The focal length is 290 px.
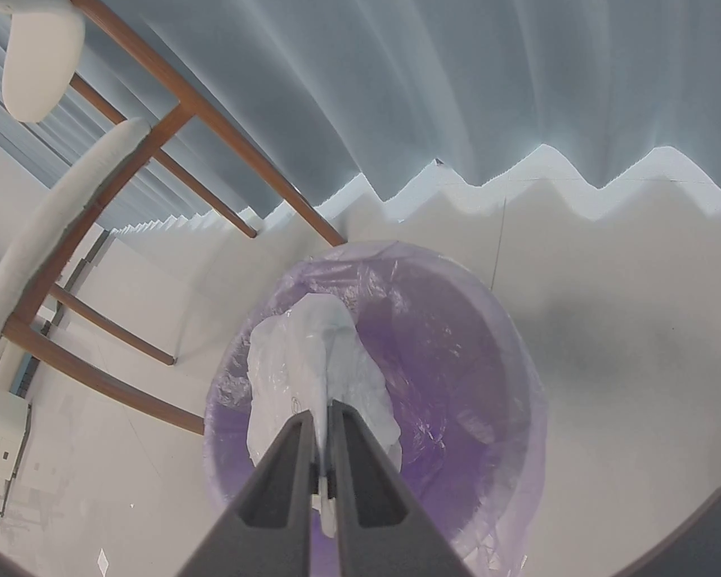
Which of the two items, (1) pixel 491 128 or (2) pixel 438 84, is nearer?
(2) pixel 438 84

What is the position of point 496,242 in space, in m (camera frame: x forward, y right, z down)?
(0.445, 0.218, -0.071)

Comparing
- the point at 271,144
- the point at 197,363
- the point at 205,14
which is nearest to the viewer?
the point at 205,14

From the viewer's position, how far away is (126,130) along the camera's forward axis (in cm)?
26.2

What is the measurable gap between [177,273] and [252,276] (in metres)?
0.480

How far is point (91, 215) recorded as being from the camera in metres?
0.309

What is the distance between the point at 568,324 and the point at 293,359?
37.5 centimetres

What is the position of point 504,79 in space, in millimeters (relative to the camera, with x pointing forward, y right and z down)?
(329, 209, -284)

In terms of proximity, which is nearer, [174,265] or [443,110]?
[443,110]

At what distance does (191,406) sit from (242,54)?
738 millimetres

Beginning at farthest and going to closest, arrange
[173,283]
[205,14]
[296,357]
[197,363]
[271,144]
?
[173,283]
[197,363]
[271,144]
[205,14]
[296,357]

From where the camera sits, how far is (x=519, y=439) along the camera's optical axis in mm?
118

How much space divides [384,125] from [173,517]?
2.794 feet

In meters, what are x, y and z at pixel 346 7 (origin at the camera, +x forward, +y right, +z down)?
(0.304, -0.008, -0.394)

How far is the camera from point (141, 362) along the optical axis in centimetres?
78.5

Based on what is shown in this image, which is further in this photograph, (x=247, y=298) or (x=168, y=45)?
(x=247, y=298)

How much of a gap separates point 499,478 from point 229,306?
705 mm

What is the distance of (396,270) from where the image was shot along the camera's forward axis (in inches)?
7.05

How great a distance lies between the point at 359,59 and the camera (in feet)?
1.196

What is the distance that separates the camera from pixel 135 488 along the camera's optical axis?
0.507m

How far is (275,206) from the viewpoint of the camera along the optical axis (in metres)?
0.766

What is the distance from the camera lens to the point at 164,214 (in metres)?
1.227

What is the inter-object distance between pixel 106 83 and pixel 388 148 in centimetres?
64.8
